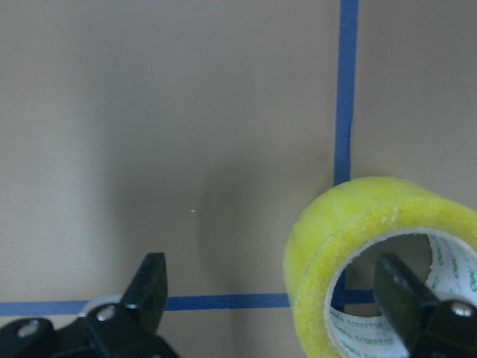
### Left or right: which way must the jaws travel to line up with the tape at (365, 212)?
right

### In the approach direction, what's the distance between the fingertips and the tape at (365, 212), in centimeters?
1.4

